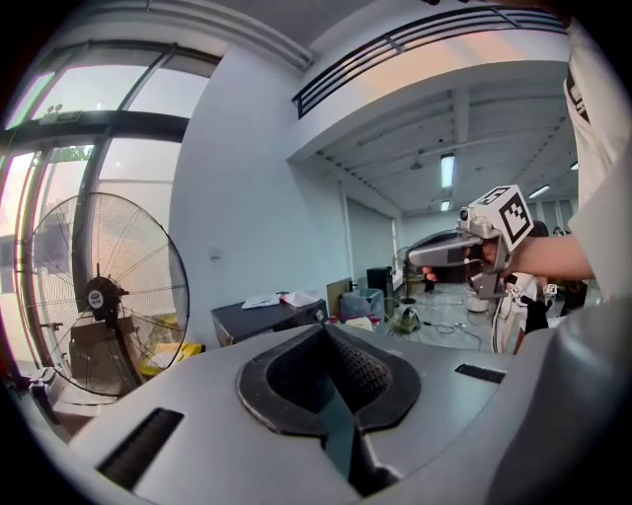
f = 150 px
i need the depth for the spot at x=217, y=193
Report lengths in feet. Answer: 3.7ft.
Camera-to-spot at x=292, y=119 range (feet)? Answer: 5.9ft.
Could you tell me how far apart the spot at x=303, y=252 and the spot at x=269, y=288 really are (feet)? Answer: 2.0ft.
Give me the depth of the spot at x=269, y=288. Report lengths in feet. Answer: 4.8ft.
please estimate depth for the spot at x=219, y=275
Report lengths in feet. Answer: 3.7ft.
